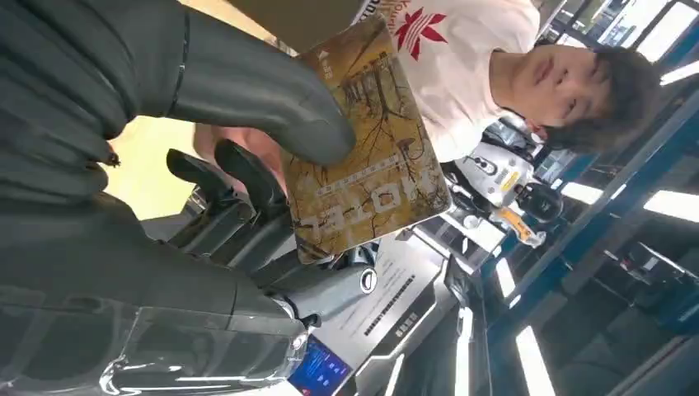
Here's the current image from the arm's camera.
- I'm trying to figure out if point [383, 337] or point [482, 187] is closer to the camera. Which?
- point [482, 187]
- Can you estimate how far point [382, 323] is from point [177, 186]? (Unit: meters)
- 5.31 m
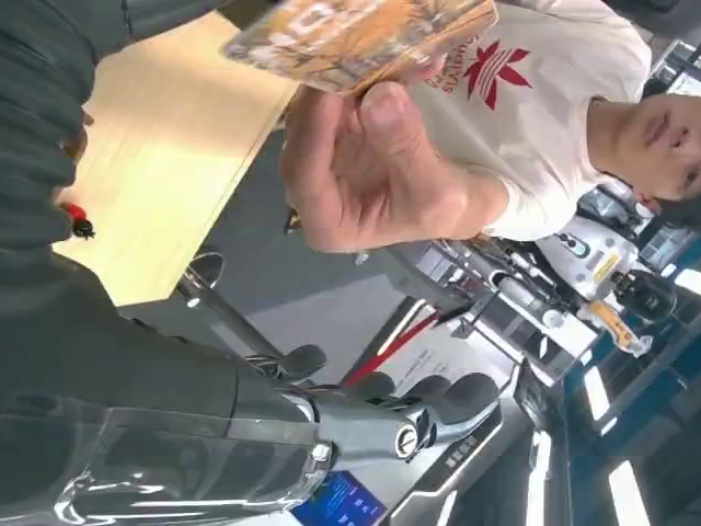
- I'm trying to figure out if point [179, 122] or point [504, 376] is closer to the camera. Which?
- point [179, 122]
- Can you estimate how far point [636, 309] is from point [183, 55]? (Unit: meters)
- 1.91 m
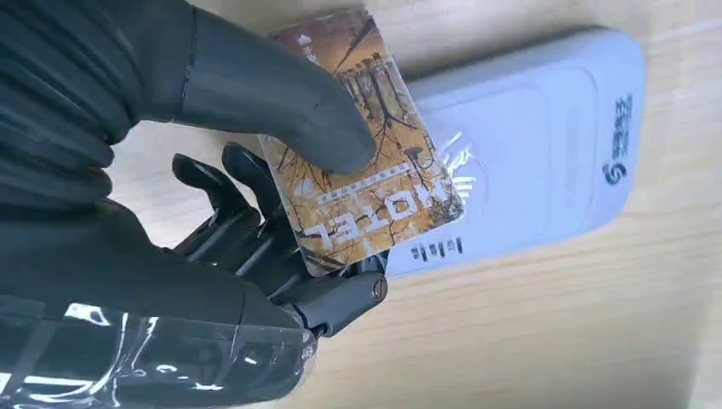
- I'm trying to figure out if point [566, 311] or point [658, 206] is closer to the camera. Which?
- point [658, 206]
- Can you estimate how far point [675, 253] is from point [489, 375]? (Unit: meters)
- 0.14 m
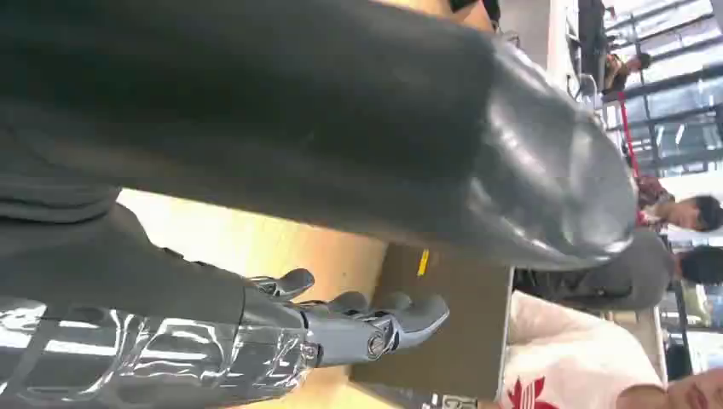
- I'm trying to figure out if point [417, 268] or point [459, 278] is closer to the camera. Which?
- point [459, 278]
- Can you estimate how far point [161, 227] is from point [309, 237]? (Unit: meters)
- 0.19 m
